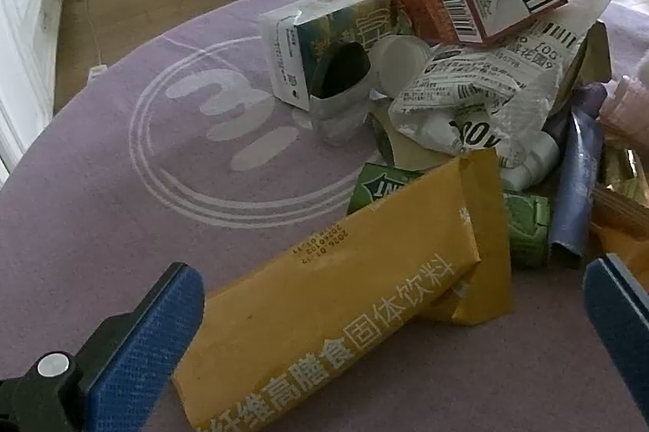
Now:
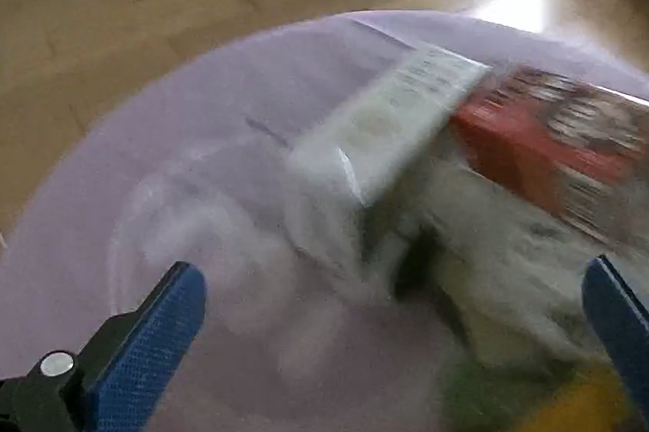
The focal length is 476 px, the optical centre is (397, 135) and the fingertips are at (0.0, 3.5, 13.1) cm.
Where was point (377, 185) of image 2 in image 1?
[315, 23]
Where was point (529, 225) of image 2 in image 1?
[437, 54]
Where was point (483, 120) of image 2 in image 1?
out of view
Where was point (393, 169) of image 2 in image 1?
[331, 17]
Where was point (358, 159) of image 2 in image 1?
[309, 13]
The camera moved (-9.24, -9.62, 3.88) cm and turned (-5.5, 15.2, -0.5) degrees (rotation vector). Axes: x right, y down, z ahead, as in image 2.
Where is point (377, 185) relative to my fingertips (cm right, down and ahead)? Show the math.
In image 1: (315, 23)
Lens distortion: small
With the camera's turn undone = (315, 23) rotated by (5.5, -15.2, 0.5) degrees = (172, -41)
Disparity in y = -41 - 185 = -226 px
Pixels from centre = -41 - 135 = -176 px
Depth = (focal length * move down - pixels from centre * move ahead) / disparity = (476 * (-9.62) - (-176) * 3.88) / (-226) = (-4579.12 - (-682.88)) / (-226) = -3896.24 / (-226) = 17.2 cm
Right of the camera = (x - centre x) * depth / focal length = (377 - 397) * 17.2 / 476 = -0.7 cm
Down from the camera = (y - centre y) * depth / focal length = (185 - 135) * 17.2 / 476 = 1.8 cm
From the fingertips = (right, down, depth) - fingertips = (-0.7, 1.8, 17.2) - (0.0, 3.5, 13.1) = (-0.7, -1.7, 4.1) cm
Would the fingertips close on that exact spot? no
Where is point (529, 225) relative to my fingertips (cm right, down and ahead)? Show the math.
In image 1: (437, 54)
Lens distortion: small
With the camera's turn undone = (437, 54) rotated by (5.5, -15.2, 0.5) degrees = (310, 4)
Disparity in y = 4 - 225 = -221 px
Pixels from centre = 4 - 135 = -131 px
Depth = (focal length * move down - pixels from centre * move ahead) / disparity = (476 * (-9.62) - (-131) * 3.88) / (-221) = (-4579.12 - (-508.28)) / (-221) = -4070.84 / (-221) = 18.4 cm
Right of the camera ~ 5.3 cm
Down from the camera ~ 3.6 cm
From the fingertips = (right, down, depth) - fingertips = (5.3, 3.6, 18.4) - (0.0, 3.5, 13.1) = (5.3, 0.1, 5.3) cm
Would the fingertips close on that exact spot? no
